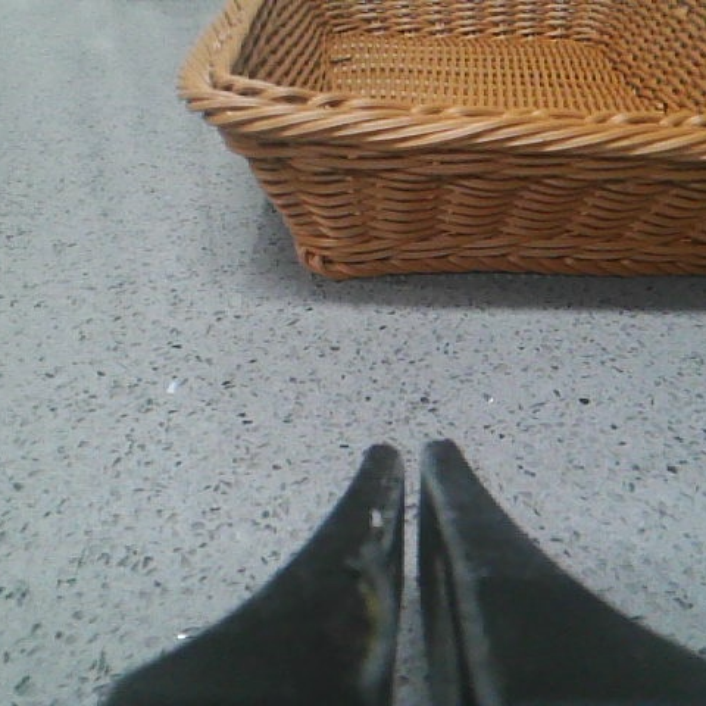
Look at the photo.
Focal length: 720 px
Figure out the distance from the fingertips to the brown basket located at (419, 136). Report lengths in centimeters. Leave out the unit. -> 10.8
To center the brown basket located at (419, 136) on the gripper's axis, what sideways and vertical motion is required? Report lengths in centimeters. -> right 0.4 / up 5.2
